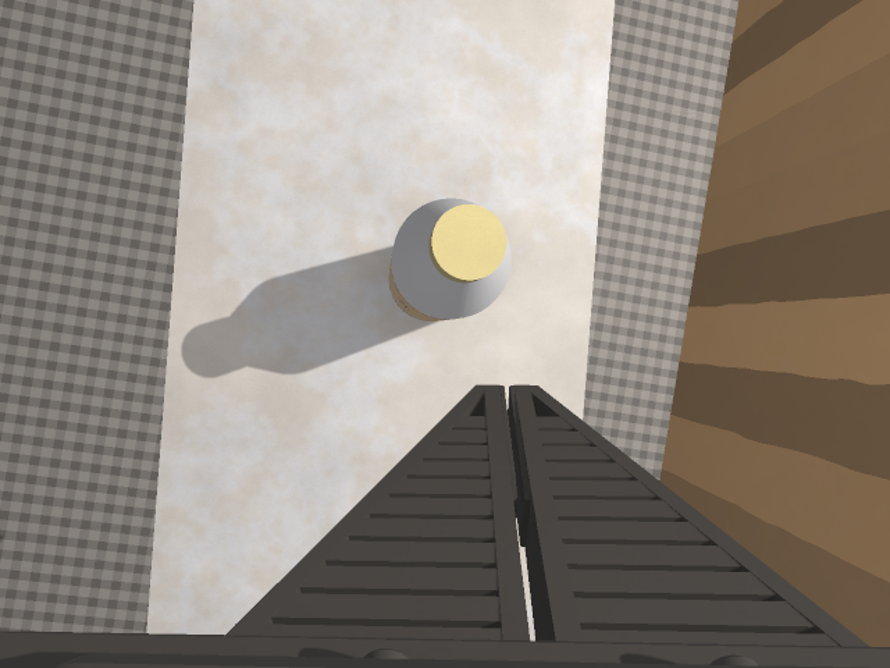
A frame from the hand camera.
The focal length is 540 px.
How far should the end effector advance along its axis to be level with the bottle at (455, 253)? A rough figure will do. The bottle at (455, 253): 11 centimeters.
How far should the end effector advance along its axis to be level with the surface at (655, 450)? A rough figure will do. The surface at (655, 450): 21 centimeters.
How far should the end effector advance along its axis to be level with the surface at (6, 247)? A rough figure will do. The surface at (6, 247): 23 centimeters.
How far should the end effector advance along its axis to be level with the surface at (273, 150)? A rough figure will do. The surface at (273, 150): 28 centimeters.
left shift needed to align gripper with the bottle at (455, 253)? yes
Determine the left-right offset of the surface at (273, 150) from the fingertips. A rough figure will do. 14 centimeters to the left or so.
